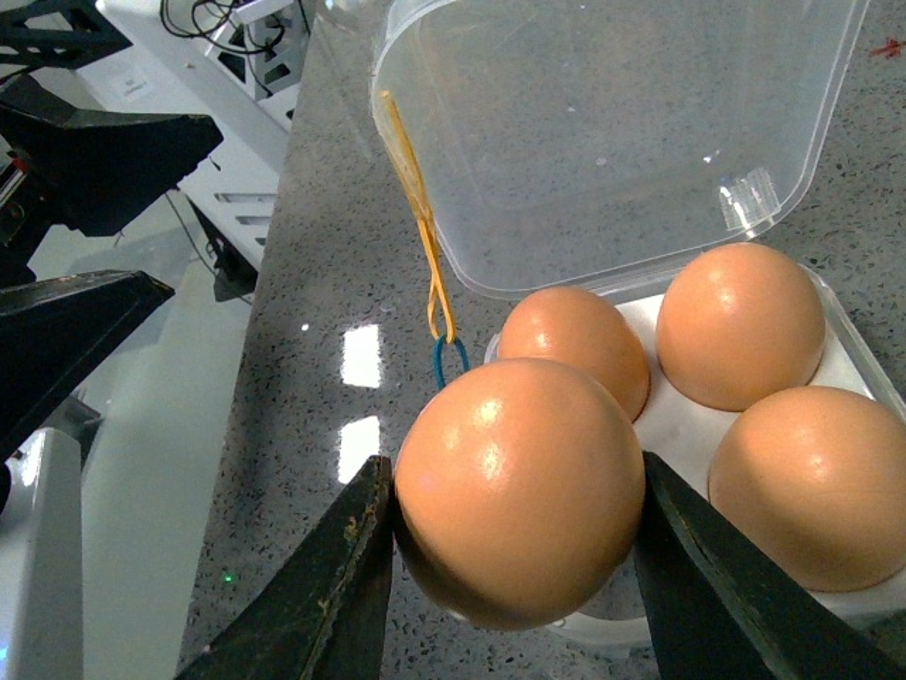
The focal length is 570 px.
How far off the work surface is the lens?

17.6 cm

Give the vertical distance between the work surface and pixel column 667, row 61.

10.1 cm

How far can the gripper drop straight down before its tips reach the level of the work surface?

8.5 cm

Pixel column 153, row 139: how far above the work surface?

9.9 cm

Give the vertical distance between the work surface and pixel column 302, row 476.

0.0 cm

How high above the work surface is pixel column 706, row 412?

3.0 cm

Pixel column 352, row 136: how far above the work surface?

0.0 cm

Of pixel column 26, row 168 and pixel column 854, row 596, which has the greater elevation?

pixel column 26, row 168

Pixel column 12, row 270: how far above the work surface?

9.3 cm

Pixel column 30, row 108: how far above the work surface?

12.2 cm

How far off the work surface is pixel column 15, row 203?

10.2 cm

